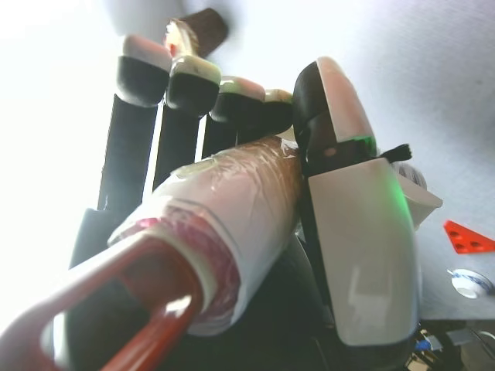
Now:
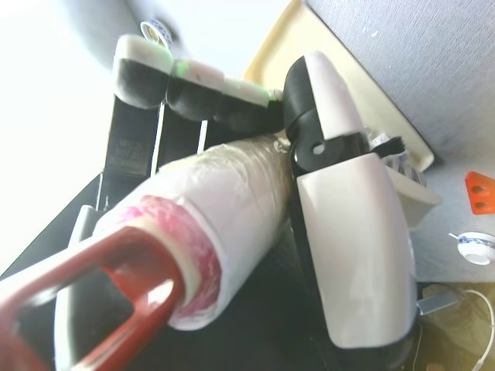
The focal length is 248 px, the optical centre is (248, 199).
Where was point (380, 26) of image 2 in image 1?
[373, 126]
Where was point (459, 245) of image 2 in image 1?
[452, 279]
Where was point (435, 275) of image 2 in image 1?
[447, 313]
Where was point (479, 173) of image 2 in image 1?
[453, 221]
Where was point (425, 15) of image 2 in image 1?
[396, 124]
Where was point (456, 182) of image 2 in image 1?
[440, 227]
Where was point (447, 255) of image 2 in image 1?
[451, 291]
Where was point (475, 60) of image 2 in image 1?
[429, 150]
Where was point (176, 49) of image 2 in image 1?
hidden
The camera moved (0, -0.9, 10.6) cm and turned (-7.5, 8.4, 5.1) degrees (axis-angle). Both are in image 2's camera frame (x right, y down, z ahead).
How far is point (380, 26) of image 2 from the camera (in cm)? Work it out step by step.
Match in image 1: (373, 126)
Lens distortion: too large to triangulate
Depth by eye ~ 14.9 cm
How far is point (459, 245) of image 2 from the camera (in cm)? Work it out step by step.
Match in image 1: (452, 279)
Lens distortion: too large to triangulate
Depth by eye ~ 26.3 cm
